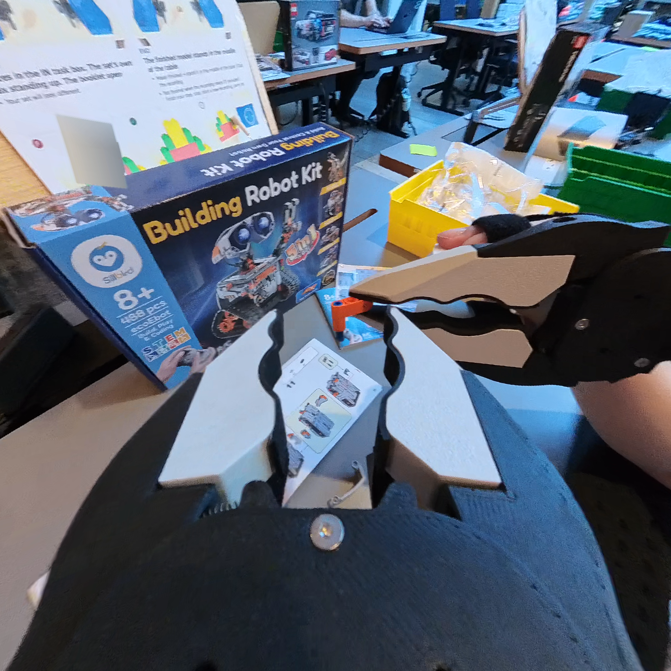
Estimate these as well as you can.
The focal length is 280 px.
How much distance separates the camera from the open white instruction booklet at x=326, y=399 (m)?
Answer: Approximately 0.366 m.
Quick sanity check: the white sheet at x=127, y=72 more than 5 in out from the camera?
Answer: Yes
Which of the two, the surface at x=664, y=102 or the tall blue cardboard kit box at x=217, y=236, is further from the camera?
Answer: The surface at x=664, y=102 is the more distant one.
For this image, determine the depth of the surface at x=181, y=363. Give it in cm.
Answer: Roughly 34.8 cm from the viewpoint.
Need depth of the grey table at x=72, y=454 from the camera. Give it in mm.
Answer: Roughly 310 mm from the viewpoint.
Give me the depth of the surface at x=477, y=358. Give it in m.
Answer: I'd say 0.157 m.
